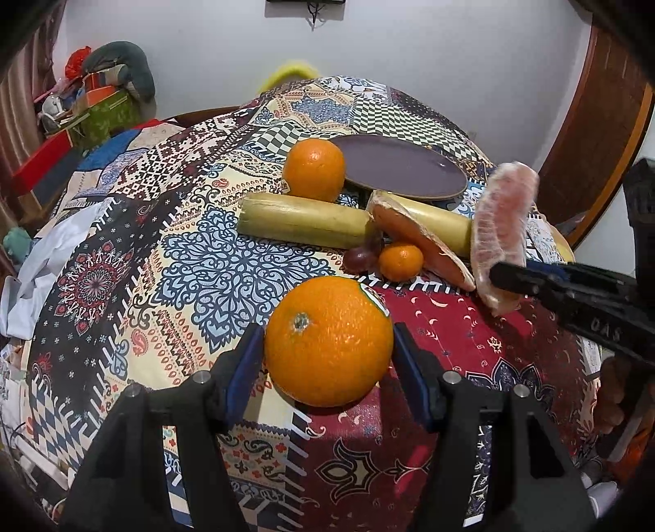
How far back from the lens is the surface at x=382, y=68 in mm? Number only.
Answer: 1112
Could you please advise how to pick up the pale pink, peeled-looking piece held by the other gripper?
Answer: Gently, with a light grip, please.
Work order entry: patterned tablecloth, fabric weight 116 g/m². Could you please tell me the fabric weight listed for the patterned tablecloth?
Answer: The listed fabric weight is 116 g/m².
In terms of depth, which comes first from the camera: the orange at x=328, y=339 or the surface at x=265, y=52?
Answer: orange at x=328, y=339
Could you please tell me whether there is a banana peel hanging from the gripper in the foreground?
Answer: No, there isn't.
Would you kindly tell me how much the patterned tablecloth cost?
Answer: I'm sorry, but the photo can't show what the tablecloth cost.
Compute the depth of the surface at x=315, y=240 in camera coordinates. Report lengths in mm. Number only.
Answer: 193
